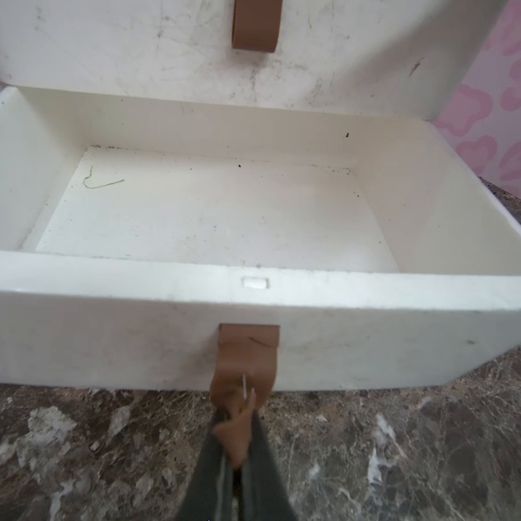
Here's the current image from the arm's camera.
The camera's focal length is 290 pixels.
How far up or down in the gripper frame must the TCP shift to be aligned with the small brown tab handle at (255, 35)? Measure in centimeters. It's 11.3 cm up in the gripper's frame.
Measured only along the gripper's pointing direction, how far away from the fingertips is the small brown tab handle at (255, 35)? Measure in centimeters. Roughly 9.6 cm ahead of the tips.
